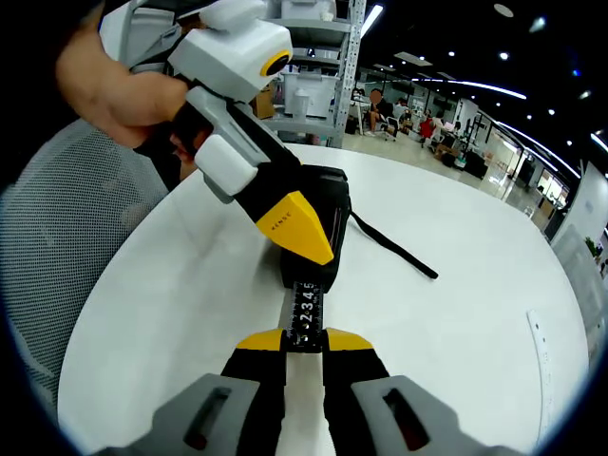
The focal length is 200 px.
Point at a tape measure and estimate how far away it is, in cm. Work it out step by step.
Position in the image: (305, 328)
Edge pixels: (290, 316), (322, 318)
Size in the image = sqrt((322 - 290)^2 + (318 - 316)^2) = 32 px
Real size: about 2.0 cm
Distance from the camera = focal length * real size / size in the image = 200 * 2.0 / 32 = 12.5 cm
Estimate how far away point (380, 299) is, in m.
0.17
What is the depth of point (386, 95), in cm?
450.4
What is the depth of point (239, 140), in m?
0.10
